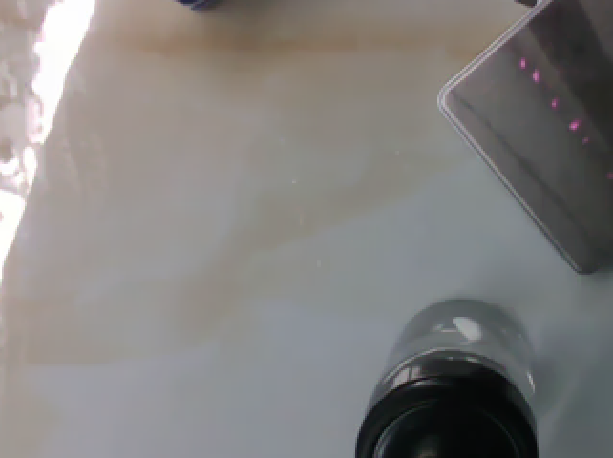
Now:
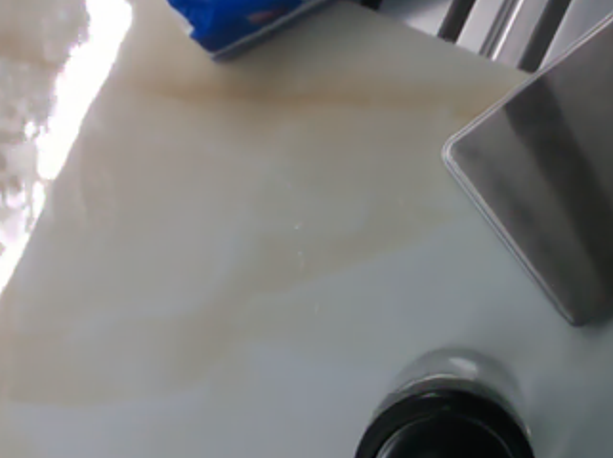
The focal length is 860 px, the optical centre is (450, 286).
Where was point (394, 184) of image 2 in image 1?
[390, 132]
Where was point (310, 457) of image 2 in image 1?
[324, 409]
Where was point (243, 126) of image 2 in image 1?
[230, 79]
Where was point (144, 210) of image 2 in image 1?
[137, 171]
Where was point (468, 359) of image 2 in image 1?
[472, 319]
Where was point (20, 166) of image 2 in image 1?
[8, 131]
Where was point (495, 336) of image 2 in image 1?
[502, 285]
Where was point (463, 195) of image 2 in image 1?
[463, 141]
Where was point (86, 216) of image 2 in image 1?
[80, 179]
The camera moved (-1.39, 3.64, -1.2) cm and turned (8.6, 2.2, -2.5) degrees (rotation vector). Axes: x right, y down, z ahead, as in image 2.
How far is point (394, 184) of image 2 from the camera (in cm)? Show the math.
In image 1: (390, 132)
Lens distortion: small
With the camera's turn undone = (390, 132) rotated by (-8.6, -2.2, 2.5) degrees = (362, 259)
Parallax in y = 259 - 184 = 75 px
Pixels from centre = 259 - 286 = -27 px
Depth = (focal length * move down - pixels from centre * move ahead) / parallax = (860 * 3.64 - (-27) * (-1.2)) / 75 = (3130.4 - 32.4) / 75 = 3098 / 75 = 41.3 cm
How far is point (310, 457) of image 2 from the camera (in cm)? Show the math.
In image 1: (324, 409)
Lens distortion: small
With the camera's turn undone = (324, 409) rotated by (-8.6, -2.2, 2.5) degrees = (277, 539)
Parallax in y = 539 - 457 = 82 px
Pixels from centre = 539 - 286 = 253 px
Depth = (focal length * move down - pixels from centre * move ahead) / parallax = (860 * 3.64 - 253 * (-1.2)) / 82 = (3130.4 - (-303.6)) / 82 = 3434 / 82 = 41.9 cm
